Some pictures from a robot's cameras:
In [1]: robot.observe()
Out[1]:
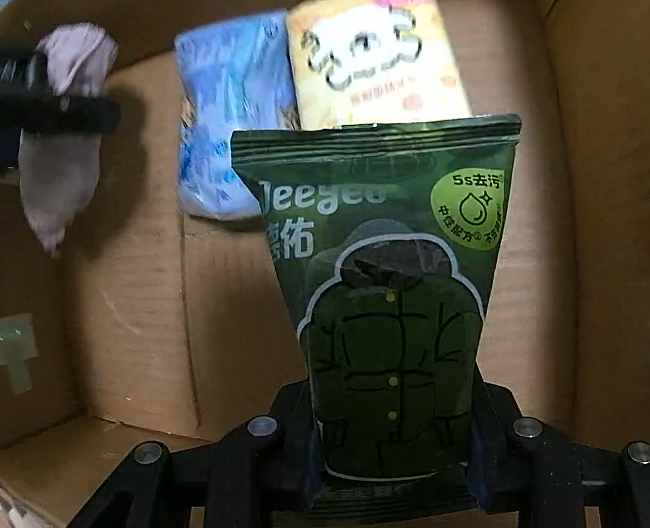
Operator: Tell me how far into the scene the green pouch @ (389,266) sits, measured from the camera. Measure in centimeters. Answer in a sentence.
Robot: It's about 7 cm away.
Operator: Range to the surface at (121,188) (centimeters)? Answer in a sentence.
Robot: It's 22 cm away.
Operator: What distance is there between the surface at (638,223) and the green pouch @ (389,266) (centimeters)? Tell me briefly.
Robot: 11 cm or so.
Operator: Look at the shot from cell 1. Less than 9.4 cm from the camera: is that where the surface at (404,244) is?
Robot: yep
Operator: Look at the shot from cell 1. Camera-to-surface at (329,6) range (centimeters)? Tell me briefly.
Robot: 13 cm, roughly.
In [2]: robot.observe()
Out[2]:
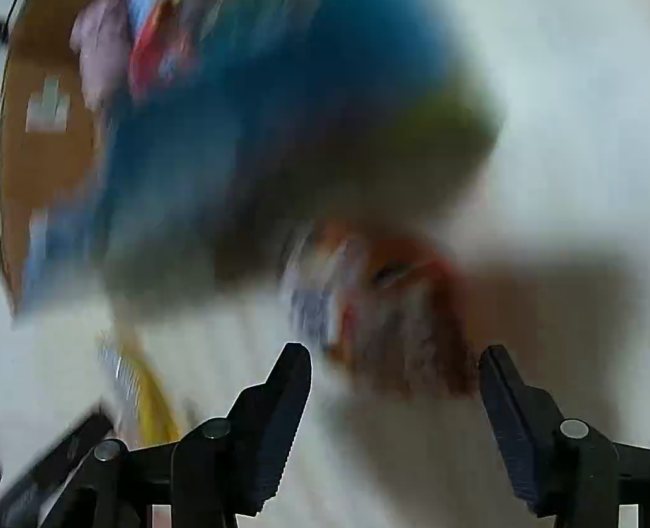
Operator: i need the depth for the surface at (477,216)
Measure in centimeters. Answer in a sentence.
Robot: The depth is 15 cm.
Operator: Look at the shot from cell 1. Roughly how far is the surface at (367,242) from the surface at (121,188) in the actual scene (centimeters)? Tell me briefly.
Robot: 20 cm or so.
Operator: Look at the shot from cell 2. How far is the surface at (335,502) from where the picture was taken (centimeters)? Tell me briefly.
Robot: 23 cm from the camera.
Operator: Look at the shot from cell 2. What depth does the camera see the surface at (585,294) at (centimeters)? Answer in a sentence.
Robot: It's 13 cm away.
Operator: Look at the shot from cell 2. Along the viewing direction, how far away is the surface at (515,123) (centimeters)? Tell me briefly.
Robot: Depth: 13 cm.
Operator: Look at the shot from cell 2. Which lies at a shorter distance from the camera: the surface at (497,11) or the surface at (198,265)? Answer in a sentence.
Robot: That's the surface at (497,11).
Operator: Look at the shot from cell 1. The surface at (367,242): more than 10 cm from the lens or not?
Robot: nope
